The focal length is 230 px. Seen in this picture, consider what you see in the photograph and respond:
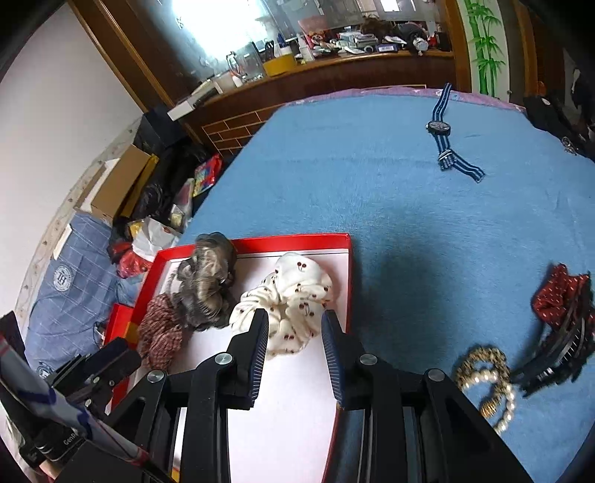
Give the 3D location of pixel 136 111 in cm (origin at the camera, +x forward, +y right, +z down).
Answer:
(104.5, -107.1, -99.3)

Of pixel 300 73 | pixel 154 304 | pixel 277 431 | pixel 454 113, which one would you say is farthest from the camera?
pixel 300 73

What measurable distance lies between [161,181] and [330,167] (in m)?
0.854

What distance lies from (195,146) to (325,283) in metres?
1.181

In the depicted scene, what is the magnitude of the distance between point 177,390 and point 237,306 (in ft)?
0.407

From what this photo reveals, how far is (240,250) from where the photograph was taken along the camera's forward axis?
9.77 inches

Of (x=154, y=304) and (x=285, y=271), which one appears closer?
(x=285, y=271)

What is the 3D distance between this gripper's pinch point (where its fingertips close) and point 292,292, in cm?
3.9

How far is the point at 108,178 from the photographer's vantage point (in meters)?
0.678

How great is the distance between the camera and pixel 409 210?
22.0 cm

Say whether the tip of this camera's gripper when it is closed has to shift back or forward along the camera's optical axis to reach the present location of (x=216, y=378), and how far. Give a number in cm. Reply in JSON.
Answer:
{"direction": "back", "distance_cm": 6.3}

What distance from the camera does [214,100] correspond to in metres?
0.731

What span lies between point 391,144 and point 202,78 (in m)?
1.120

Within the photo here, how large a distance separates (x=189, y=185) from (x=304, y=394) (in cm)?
102.4

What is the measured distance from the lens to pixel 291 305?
16.3cm

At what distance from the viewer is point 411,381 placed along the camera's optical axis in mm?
68

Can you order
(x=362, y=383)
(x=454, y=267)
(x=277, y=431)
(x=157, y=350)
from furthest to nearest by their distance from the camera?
(x=157, y=350) > (x=454, y=267) > (x=277, y=431) > (x=362, y=383)

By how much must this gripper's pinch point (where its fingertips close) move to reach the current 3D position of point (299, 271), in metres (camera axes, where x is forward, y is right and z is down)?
(0.041, 0.003, -0.025)

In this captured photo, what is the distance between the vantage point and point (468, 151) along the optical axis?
0.758ft

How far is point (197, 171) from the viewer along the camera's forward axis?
0.987m

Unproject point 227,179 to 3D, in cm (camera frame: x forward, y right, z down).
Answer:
(40.1, -12.3, -14.6)

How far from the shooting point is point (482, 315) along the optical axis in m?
0.138

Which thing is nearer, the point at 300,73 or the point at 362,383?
the point at 362,383

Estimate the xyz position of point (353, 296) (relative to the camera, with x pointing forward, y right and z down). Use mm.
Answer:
(195, 53, 35)

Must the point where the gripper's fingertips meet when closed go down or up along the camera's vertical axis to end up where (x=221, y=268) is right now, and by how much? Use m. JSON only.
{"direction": "up", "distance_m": 0.027}

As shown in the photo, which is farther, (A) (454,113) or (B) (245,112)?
(B) (245,112)

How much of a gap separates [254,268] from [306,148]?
0.779ft
